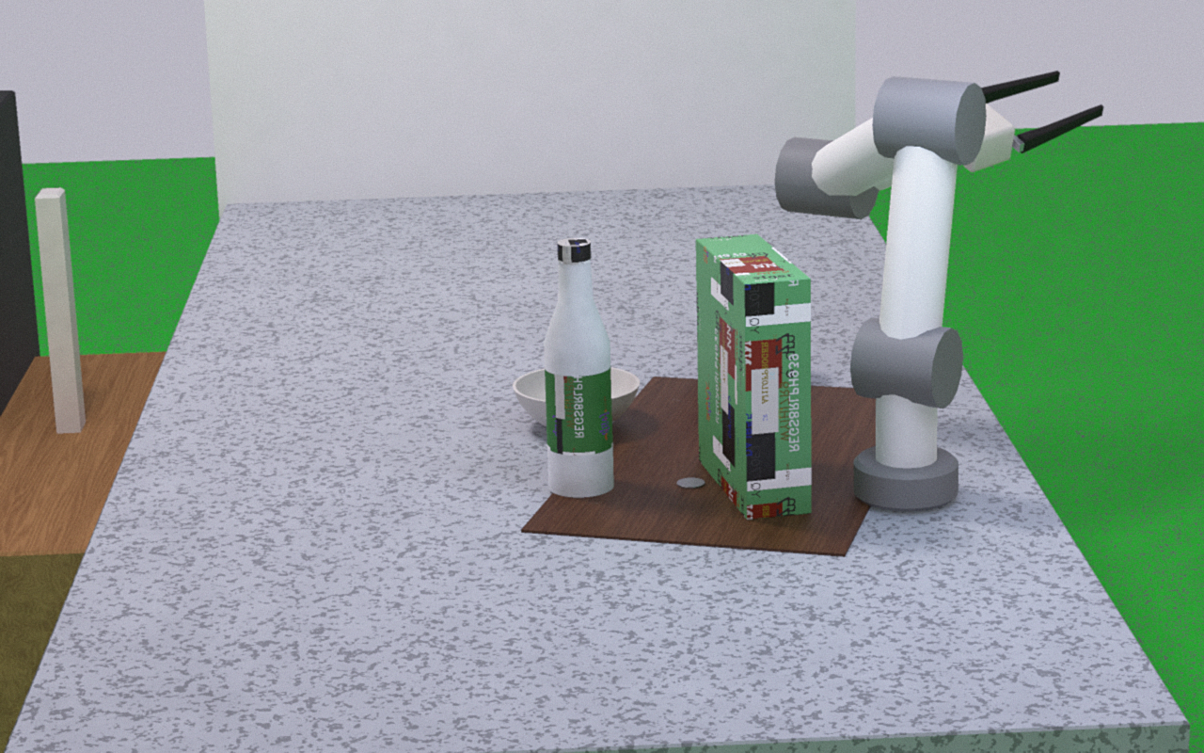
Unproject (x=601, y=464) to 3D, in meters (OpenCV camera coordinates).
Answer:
(0.000, 0.080, 2.313)

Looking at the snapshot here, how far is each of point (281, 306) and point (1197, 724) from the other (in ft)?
4.318

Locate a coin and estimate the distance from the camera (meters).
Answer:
(690,483), 2.337 meters

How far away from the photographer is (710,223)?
3309mm

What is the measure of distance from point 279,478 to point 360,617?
36.2 centimetres

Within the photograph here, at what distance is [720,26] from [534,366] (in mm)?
894

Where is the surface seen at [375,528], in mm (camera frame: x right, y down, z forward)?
(-200, 135, 2260)

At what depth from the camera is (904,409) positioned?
224.7cm

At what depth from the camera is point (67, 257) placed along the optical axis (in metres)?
3.498

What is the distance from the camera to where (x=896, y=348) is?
2.232 metres

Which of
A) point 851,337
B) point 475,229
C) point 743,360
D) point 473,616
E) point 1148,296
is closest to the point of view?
point 473,616

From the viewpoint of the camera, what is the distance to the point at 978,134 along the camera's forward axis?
223.6 centimetres

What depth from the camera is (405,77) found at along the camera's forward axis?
3448mm

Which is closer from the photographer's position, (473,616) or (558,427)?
(473,616)

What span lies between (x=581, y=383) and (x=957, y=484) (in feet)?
1.139

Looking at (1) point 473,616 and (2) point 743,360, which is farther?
(2) point 743,360

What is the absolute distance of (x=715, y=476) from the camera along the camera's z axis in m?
2.345

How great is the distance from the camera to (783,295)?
2194mm
